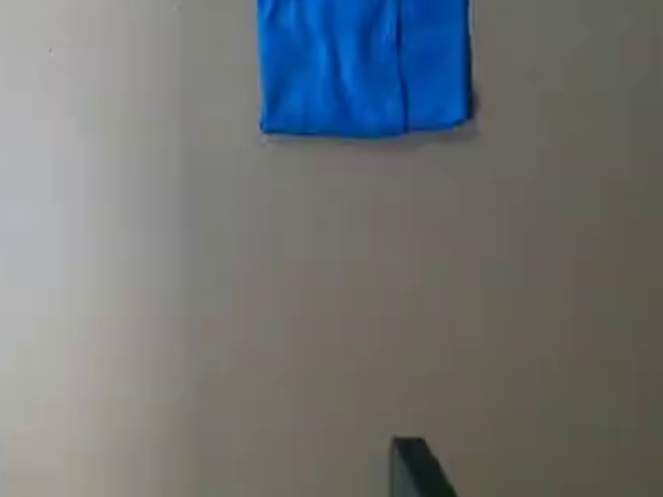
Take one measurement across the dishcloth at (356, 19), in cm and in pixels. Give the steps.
True span ≈ 17.6 cm
Endpoints: (255, 23), (470, 15)
Span in pixels = √((470 − 255)² + (23 − 15)²) = 215 px
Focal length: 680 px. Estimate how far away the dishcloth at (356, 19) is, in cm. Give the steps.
Distance = focal length × true span ÷ span in pixels = 680 × 17.6 ÷ 215 = 55.7 cm
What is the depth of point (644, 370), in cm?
59.4
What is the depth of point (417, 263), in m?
0.590
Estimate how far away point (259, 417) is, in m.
0.620
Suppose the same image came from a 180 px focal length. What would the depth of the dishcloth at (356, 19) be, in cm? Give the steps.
Distance = focal length × true span ÷ span in pixels = 180 × 17.6 ÷ 215 = 14.7 cm
